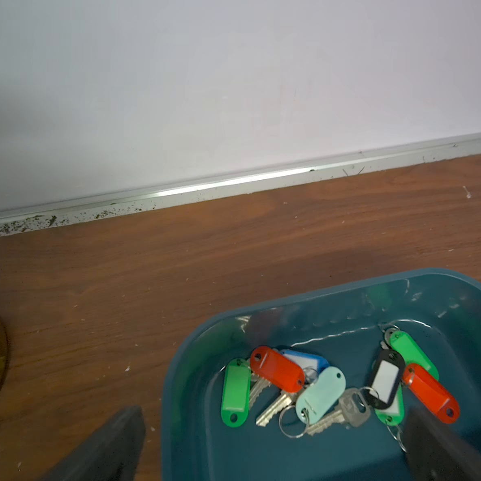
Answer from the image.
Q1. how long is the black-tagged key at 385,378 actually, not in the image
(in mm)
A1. Approx. 47 millimetres

